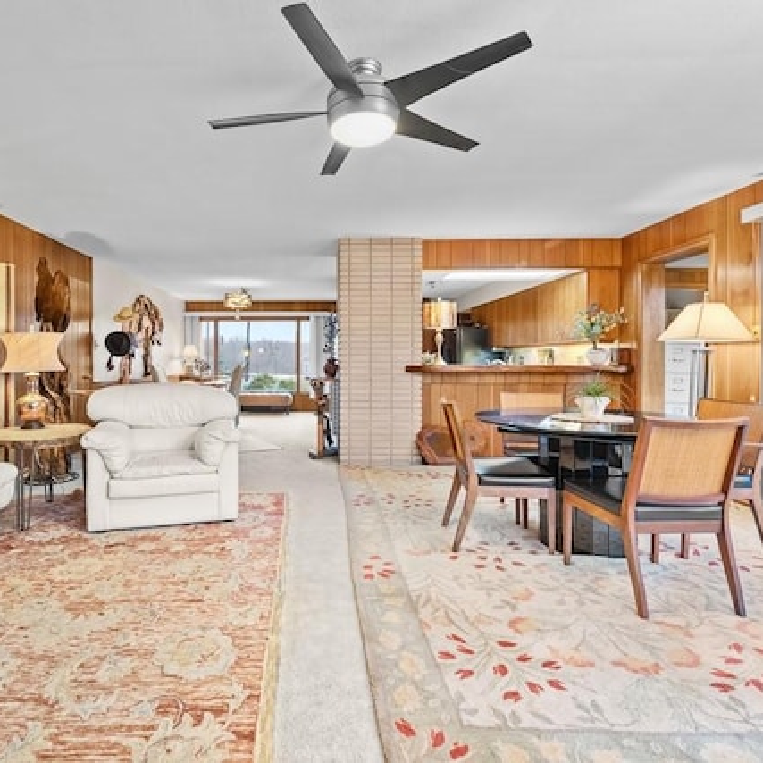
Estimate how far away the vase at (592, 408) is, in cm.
307.8
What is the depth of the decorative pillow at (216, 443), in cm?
334.6
